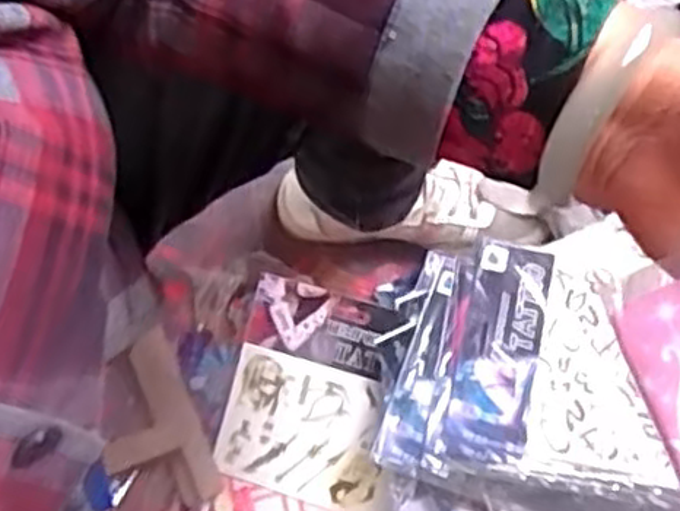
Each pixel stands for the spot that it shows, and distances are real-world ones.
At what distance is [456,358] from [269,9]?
0.445 m

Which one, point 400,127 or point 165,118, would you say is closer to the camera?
point 400,127

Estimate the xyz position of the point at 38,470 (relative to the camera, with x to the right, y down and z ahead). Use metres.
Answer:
(-0.100, 0.072, 0.324)

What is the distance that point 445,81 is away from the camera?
29.7 cm

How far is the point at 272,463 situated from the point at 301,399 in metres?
0.058

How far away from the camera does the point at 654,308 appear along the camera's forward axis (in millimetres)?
286

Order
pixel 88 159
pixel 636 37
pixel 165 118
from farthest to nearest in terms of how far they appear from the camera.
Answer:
pixel 165 118
pixel 88 159
pixel 636 37

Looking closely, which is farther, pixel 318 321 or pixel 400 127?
pixel 318 321

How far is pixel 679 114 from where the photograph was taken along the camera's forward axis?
271 millimetres

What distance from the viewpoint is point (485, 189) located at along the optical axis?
0.764 m

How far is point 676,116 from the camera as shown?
10.72 inches

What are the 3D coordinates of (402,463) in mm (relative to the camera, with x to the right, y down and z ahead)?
(47, 157, 705)

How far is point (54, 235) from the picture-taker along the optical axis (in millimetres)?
304

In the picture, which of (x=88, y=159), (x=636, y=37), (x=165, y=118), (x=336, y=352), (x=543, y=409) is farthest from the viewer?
(x=336, y=352)

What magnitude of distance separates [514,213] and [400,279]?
0.116 metres

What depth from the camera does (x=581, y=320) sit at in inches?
28.05

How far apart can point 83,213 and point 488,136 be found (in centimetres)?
13.8

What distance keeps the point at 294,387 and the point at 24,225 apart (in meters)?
0.514

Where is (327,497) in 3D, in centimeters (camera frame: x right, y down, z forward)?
(-1.0, 19.8, 77.4)

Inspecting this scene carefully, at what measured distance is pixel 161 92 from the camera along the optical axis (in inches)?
15.69

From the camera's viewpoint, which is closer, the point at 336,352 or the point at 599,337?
the point at 599,337

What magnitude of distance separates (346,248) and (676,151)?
561mm

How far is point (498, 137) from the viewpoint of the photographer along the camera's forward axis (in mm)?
306
